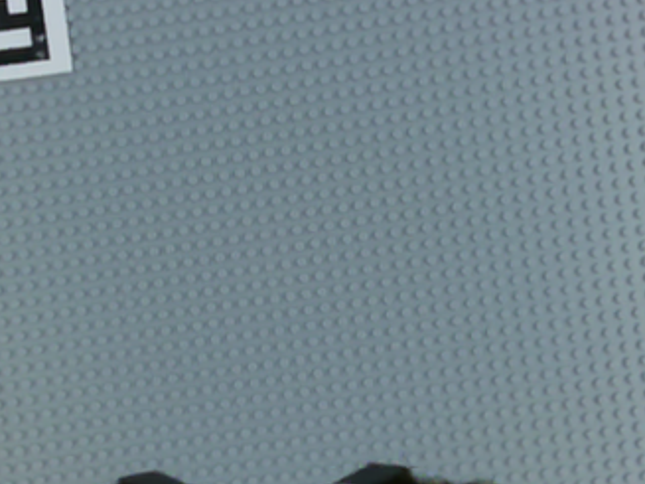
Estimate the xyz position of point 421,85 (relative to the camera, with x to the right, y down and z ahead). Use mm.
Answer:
(49, -77, 447)

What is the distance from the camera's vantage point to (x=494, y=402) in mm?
448

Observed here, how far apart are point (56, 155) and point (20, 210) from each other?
0.108 ft

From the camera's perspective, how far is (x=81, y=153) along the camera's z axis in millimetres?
439

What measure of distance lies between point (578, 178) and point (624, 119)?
3.6 cm

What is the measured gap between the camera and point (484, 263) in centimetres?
44.9

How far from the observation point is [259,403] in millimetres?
444

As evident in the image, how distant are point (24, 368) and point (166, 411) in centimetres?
7.4

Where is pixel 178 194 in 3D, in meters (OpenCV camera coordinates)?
(-0.072, -0.024, 0.442)

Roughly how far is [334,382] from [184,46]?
0.183m

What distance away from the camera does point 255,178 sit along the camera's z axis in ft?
1.455

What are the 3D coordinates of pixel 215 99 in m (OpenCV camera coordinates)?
(-0.053, -0.071, 0.442)

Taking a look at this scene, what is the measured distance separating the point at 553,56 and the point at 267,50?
0.464 ft

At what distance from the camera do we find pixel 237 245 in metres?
0.443

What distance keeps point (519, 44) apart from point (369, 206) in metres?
0.109

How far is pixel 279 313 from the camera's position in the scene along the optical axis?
1.456ft

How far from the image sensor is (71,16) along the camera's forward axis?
1.439 feet

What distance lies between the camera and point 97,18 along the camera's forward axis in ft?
1.442
